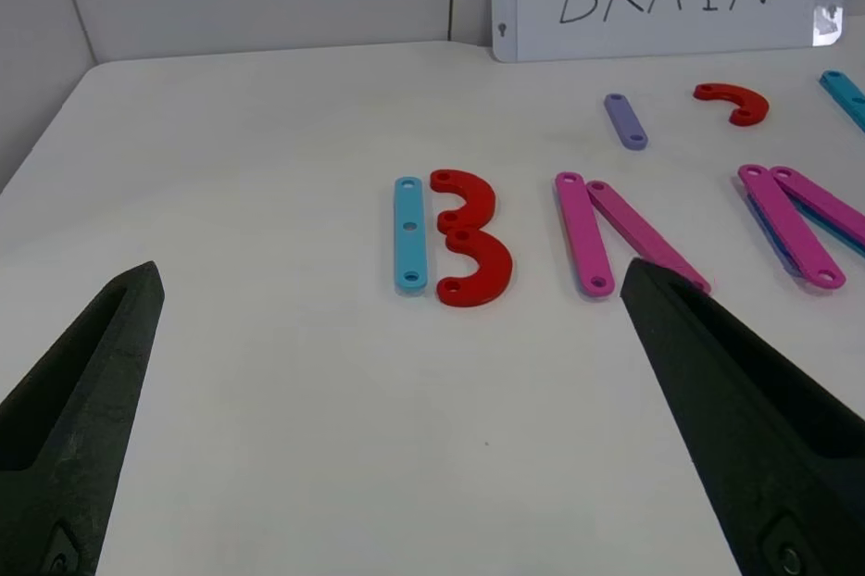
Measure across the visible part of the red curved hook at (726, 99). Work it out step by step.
Physical size ≈ 6.3 cm
Opposite edges: (698, 85), (764, 118)
Size in the image = √((764 − 698)² + (118 − 85)²) = 74 px
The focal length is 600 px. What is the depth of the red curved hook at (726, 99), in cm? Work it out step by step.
Distance = focal length × physical size / size in the image = 600 × 6.3 / 74 = 51.1 cm
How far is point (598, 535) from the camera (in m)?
0.26
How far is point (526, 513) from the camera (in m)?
0.27
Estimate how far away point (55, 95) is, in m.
0.60
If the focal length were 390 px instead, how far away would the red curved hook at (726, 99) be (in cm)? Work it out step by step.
Distance = focal length × physical size / size in the image = 390 × 6.3 / 74 = 33.2 cm
